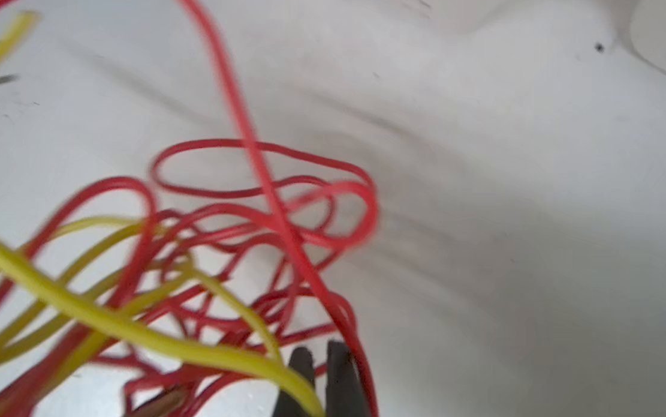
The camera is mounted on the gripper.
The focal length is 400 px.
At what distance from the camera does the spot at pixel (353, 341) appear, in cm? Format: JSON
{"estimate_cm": 12.2}

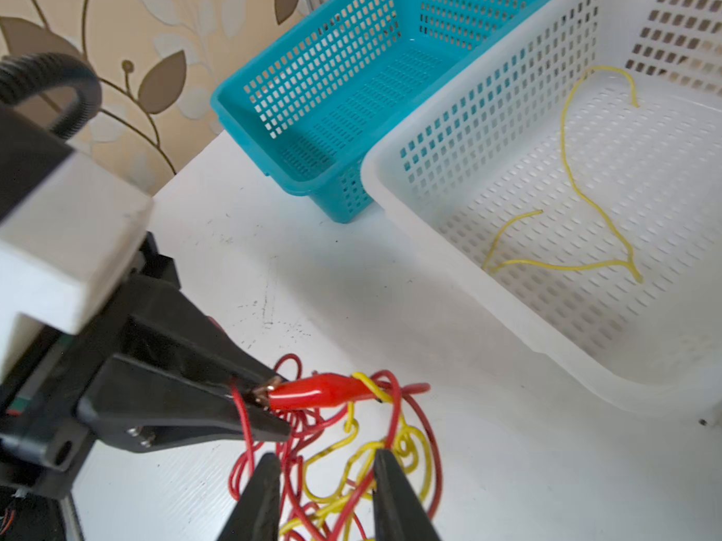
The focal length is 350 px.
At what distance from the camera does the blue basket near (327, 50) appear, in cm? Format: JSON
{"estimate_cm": 49.4}

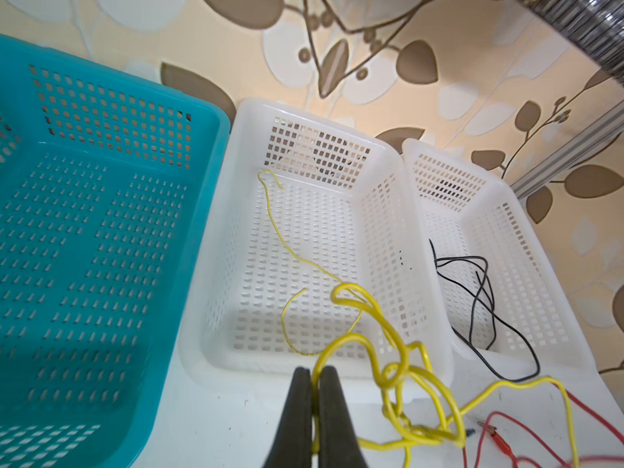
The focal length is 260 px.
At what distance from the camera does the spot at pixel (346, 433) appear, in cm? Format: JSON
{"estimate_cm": 6.4}

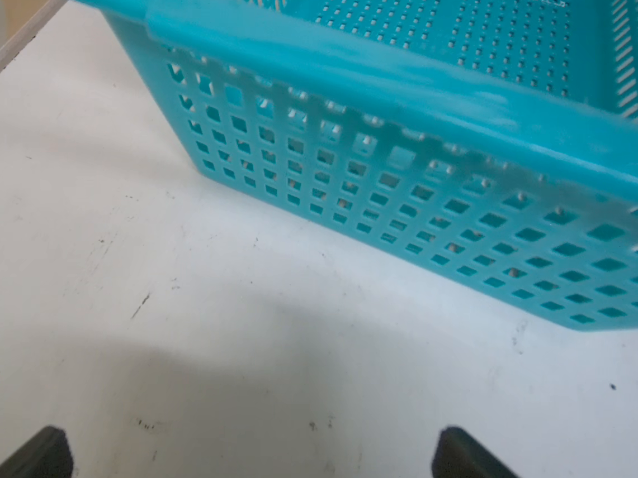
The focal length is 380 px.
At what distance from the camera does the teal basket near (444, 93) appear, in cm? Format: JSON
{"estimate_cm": 7.5}

